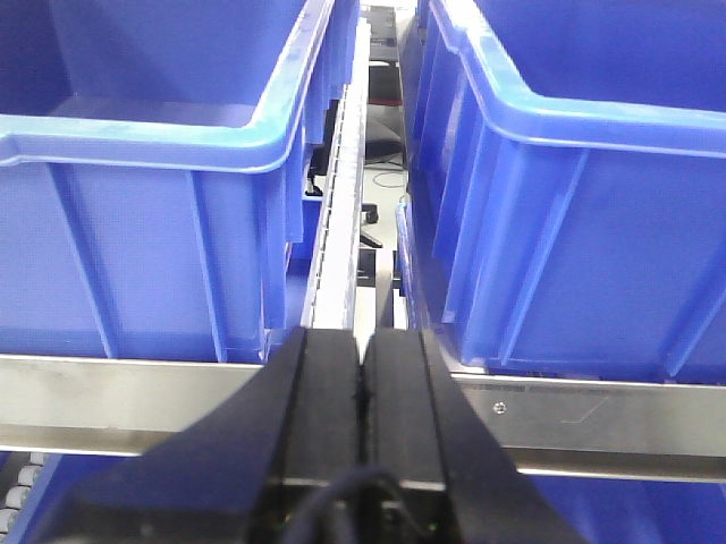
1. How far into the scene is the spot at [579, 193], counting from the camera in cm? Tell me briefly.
Around 25.9 centimetres.
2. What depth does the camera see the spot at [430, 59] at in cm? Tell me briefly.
It's roughly 49.9 centimetres from the lens.
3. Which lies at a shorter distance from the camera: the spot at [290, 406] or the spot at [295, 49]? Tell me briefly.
the spot at [290, 406]
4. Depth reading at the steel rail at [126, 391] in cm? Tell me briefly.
The steel rail at [126, 391] sits about 35.2 centimetres away.
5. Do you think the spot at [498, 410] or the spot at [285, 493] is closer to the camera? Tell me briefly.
Closer: the spot at [285, 493]
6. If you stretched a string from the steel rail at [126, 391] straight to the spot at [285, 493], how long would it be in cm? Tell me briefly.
Best guess: 31.2 centimetres.
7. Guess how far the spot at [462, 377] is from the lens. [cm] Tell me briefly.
The spot at [462, 377] sits about 32.8 centimetres away.
